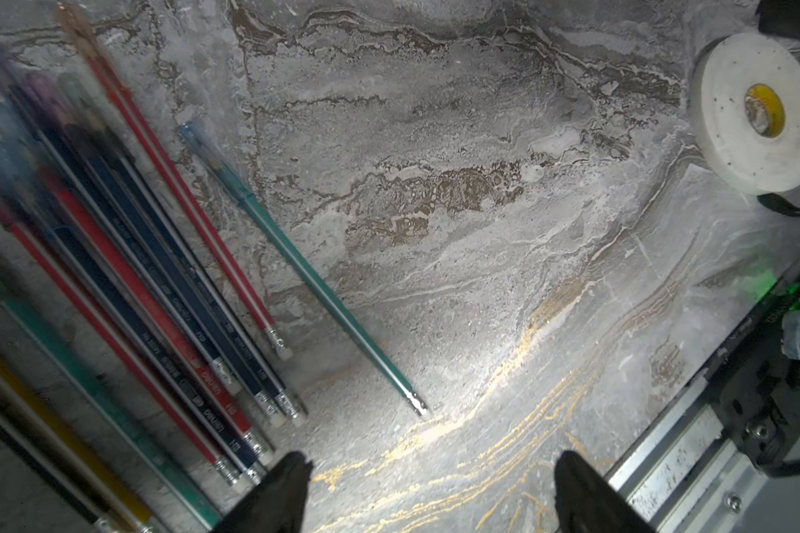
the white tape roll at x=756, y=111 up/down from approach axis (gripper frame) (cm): up: 8
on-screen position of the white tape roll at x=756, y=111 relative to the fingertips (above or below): above
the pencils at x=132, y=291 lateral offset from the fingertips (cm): left: 15
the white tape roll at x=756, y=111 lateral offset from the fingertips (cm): right: 26
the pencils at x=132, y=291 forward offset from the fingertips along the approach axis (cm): 8
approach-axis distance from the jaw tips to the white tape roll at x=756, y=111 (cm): 24
